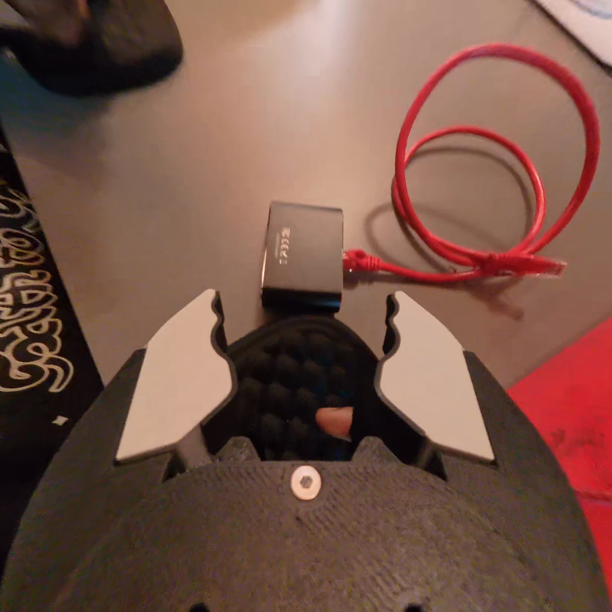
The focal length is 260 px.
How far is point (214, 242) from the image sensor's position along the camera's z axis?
0.186 m

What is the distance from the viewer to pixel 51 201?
181mm

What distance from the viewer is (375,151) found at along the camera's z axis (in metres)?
0.225

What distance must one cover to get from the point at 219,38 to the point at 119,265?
240 millimetres

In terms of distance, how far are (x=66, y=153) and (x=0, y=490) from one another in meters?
0.226

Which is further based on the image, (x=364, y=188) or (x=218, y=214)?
(x=364, y=188)

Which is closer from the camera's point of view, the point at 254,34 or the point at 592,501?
the point at 592,501

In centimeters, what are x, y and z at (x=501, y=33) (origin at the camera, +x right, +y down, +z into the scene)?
(22.0, -30.8, 29.0)

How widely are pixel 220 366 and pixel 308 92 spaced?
0.876 ft

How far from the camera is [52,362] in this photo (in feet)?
0.573

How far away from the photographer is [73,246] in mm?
174

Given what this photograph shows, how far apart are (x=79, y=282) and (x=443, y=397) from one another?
213 mm

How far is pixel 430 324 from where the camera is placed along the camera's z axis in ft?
0.326

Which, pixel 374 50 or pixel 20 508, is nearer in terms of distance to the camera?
pixel 20 508

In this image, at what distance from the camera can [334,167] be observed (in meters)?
0.215

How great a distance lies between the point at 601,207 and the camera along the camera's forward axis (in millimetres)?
233

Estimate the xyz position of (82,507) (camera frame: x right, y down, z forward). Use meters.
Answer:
(-0.043, 0.039, 0.049)

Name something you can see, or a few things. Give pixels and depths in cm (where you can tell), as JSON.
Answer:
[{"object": "table", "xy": [198, 149], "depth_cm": 20.6}, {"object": "black switch", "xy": [301, 255], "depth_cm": 16.8}, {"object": "red ethernet cord", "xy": [496, 159]}, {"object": "red bin", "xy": [563, 414], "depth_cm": 11.4}]
